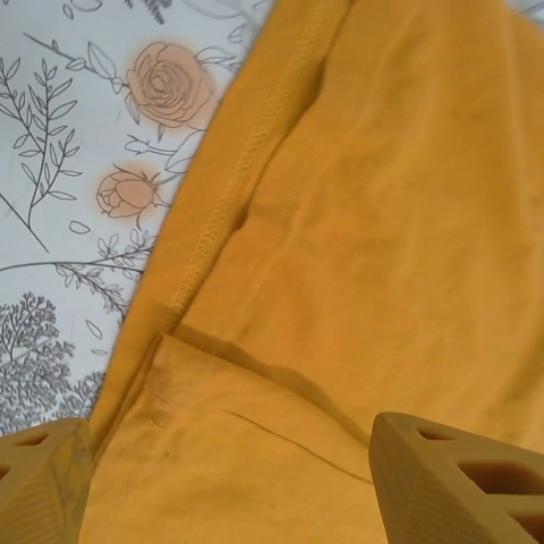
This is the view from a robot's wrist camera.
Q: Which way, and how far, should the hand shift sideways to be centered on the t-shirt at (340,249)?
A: right 4.7 cm
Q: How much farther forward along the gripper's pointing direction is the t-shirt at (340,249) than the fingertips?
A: 10.6 cm
